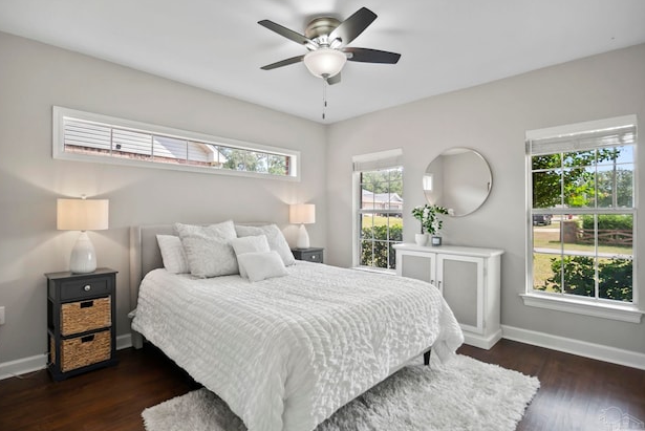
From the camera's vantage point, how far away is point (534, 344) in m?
3.33

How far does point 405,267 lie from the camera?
12.8 feet

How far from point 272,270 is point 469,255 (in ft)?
6.41

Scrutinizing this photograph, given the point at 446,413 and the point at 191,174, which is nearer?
the point at 446,413

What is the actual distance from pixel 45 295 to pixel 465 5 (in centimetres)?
398

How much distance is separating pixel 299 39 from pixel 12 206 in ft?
8.60

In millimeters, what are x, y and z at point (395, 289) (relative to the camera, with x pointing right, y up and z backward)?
(540, -549, -2478)

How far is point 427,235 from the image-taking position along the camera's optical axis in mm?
3959

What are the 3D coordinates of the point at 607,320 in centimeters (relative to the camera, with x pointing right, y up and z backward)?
(252, -93, -297)

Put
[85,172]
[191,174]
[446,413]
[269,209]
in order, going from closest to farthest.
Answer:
[446,413] → [85,172] → [191,174] → [269,209]

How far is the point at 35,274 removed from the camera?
2.80 metres

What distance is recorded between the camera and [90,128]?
3.15 m

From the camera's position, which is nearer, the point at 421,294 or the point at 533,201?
the point at 421,294

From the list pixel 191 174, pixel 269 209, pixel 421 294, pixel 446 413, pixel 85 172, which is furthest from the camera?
pixel 269 209

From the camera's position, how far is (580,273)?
10.6 feet

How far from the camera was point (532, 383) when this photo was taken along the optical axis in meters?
2.53

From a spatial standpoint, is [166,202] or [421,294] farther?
[166,202]

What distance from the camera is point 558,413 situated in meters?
2.17

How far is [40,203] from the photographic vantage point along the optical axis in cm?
283

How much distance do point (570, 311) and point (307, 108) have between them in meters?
3.72

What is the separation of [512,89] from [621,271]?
2.00m

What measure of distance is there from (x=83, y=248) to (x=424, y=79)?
3.59 metres

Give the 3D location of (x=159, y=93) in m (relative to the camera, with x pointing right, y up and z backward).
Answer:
(-1.70, 1.27, -3.53)
